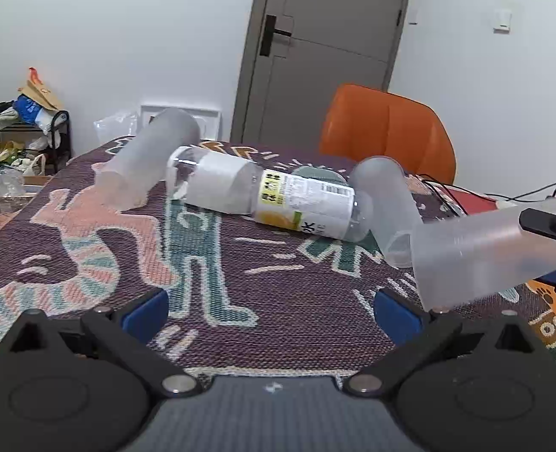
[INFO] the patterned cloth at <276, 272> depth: 295 mm
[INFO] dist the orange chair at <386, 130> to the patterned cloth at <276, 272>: 745 mm
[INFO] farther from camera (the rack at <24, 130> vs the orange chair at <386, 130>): The rack
